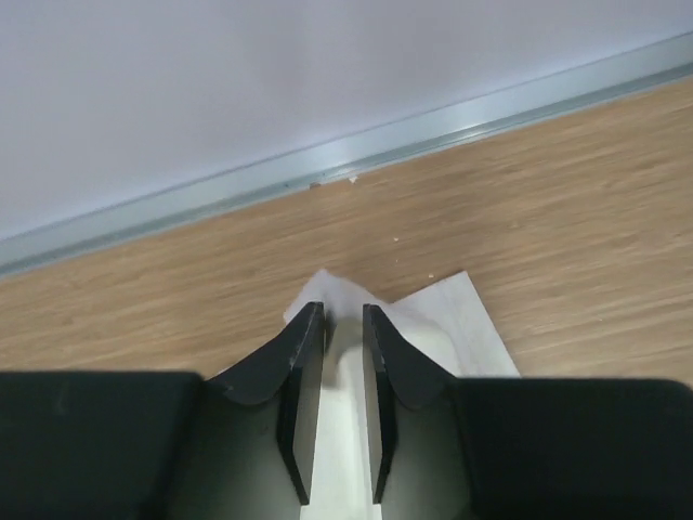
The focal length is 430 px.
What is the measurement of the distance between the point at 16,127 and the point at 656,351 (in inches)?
16.68

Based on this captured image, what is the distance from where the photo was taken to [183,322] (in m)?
0.344

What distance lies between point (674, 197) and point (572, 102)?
97 millimetres

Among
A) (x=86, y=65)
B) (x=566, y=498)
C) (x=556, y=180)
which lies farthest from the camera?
(x=556, y=180)

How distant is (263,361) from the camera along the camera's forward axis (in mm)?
89

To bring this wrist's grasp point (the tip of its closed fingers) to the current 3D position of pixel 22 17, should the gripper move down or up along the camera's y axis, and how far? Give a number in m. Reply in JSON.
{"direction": "up", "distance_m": 0.121}

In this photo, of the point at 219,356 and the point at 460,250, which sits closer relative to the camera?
the point at 460,250

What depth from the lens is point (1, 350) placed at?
373 mm

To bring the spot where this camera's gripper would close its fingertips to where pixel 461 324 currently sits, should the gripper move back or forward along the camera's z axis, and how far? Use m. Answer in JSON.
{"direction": "forward", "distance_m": 0.152}

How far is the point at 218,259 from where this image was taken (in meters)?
0.344

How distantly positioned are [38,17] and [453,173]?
10.07 inches

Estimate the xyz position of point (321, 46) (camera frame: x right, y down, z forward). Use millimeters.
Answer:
(-15, -118, 233)

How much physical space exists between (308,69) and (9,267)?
1.111 ft

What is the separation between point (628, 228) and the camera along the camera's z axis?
0.958 ft

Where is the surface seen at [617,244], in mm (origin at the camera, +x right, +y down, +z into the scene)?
(187, -11, 292)

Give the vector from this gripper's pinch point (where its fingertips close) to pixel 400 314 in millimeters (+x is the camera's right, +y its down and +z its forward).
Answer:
(41, 22, 161)

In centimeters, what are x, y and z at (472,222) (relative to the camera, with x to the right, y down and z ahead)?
(9.1, -2.7, 31.1)

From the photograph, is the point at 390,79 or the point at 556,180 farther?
the point at 556,180

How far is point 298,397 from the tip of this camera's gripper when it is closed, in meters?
0.077

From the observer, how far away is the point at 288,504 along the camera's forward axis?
0.080 metres

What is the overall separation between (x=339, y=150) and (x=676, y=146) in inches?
9.45

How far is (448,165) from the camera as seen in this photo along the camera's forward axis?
0.320m

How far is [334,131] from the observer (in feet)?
1.076

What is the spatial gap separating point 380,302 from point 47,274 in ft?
0.978

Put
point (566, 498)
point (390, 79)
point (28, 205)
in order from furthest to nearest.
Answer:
point (28, 205)
point (390, 79)
point (566, 498)

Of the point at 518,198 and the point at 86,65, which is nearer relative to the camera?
the point at 86,65

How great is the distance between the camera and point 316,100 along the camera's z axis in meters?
0.281
